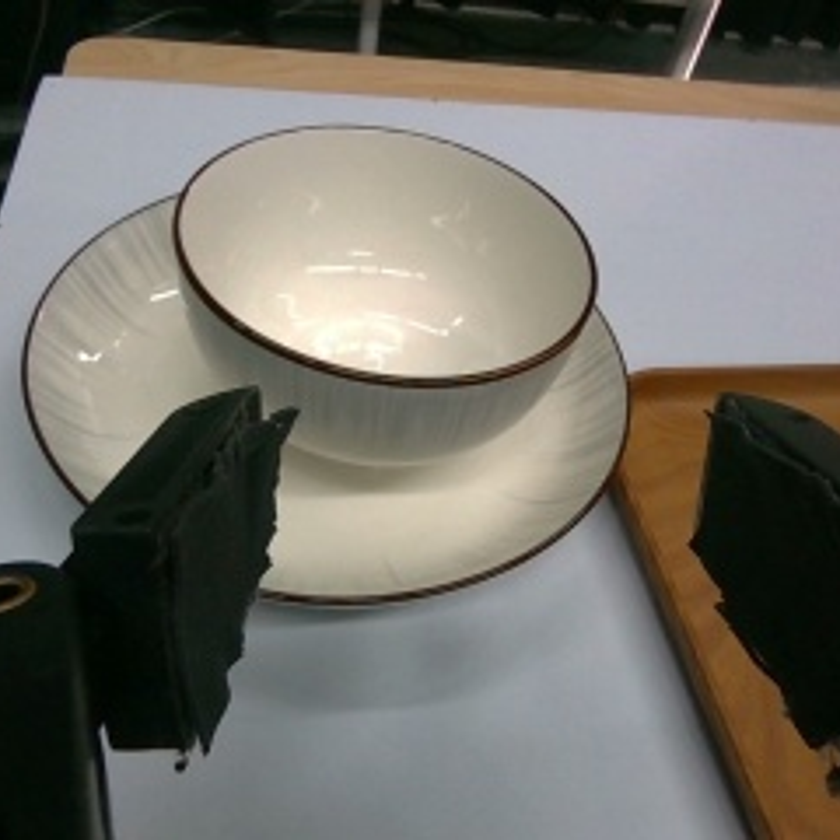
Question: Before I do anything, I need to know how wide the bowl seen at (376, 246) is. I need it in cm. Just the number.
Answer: 10.8

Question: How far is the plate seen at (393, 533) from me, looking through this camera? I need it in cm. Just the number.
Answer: 21.7

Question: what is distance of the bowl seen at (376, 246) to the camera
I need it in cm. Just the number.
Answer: 25.0

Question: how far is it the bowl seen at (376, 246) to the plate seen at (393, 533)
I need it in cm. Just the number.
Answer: 9.5

